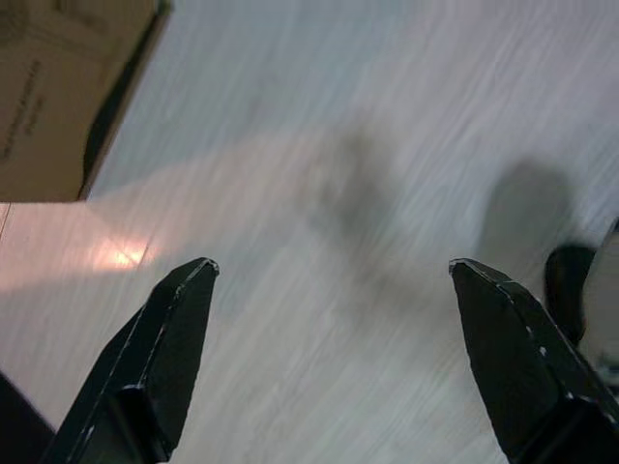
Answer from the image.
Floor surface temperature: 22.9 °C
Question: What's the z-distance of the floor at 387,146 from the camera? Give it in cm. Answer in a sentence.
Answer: The camera is separated from the floor at 387,146 by 55 cm.

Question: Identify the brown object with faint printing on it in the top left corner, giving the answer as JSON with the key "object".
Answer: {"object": "cardboard box"}

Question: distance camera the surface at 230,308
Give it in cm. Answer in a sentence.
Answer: The surface at 230,308 sits 65 cm from the camera.

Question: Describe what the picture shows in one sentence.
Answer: A gripper's two dark jaws are held open over a pale, streaked floor, with part of a brown cardboard box at the top left and a partly visible dark and light object at the right edge.

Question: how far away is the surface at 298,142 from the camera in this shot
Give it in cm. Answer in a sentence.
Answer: Relative to the camera, the surface at 298,142 sits at a depth of 60 cm.

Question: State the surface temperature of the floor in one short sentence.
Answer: The floor's surface temperature is 22.9 °C.

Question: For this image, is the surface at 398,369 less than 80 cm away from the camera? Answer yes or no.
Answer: Yes

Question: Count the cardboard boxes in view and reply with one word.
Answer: One

